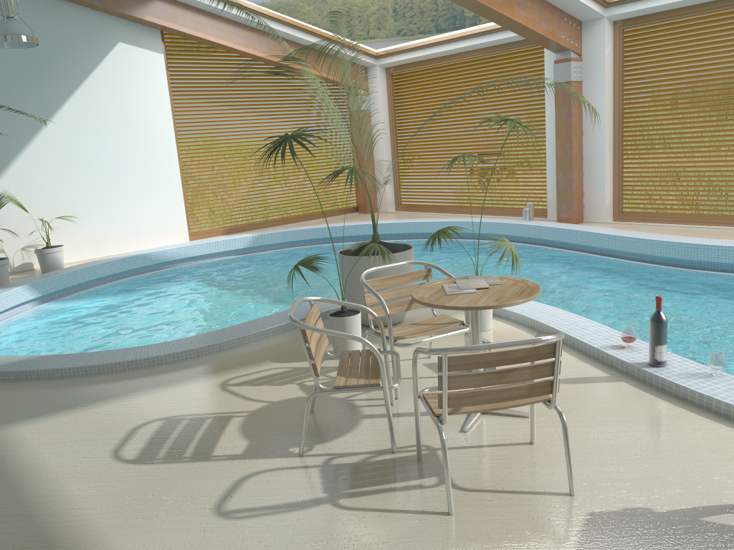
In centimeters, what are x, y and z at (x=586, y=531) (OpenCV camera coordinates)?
(87, 101, 250)

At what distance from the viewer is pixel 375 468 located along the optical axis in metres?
3.11

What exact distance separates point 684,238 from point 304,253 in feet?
19.2

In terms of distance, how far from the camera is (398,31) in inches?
706

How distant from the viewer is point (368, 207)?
1377cm

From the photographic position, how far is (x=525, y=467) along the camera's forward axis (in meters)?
3.01

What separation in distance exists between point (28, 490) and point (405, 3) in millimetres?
17230

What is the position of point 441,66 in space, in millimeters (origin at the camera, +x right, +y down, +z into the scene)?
(1451, -4073, 12434)

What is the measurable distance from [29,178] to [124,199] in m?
1.46

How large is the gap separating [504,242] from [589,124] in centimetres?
594

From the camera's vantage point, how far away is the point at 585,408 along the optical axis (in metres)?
3.58

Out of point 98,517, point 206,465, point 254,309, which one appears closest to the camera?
point 98,517

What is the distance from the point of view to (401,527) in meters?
2.62

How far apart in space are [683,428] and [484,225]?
762 centimetres

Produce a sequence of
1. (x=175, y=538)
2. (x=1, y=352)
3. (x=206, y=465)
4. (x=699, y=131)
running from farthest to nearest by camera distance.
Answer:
1. (x=699, y=131)
2. (x=1, y=352)
3. (x=206, y=465)
4. (x=175, y=538)

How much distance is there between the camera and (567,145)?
9860mm

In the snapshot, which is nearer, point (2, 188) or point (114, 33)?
point (2, 188)

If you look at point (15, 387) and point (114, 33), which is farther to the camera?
point (114, 33)

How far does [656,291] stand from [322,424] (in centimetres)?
468

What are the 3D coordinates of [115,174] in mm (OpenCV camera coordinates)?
(-4175, -1669, 10534)

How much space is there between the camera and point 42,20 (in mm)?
9601

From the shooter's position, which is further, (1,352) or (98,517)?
(1,352)

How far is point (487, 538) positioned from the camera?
2510mm
